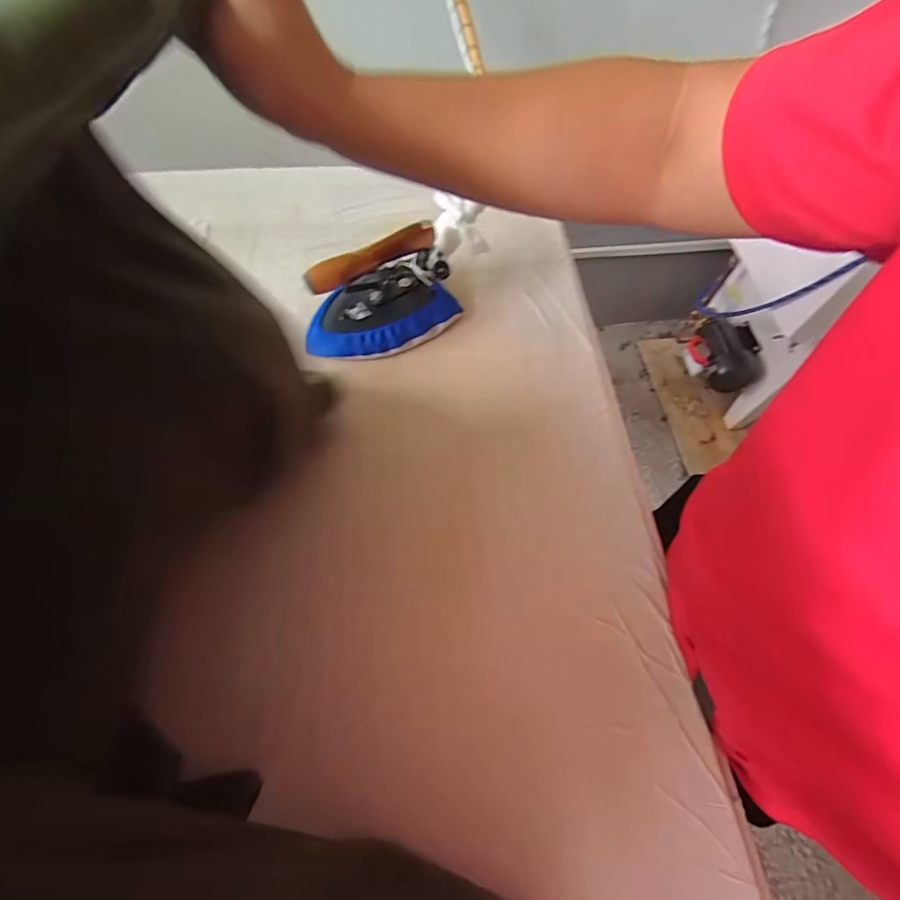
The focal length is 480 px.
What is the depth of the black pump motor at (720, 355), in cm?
147.1
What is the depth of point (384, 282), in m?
0.546
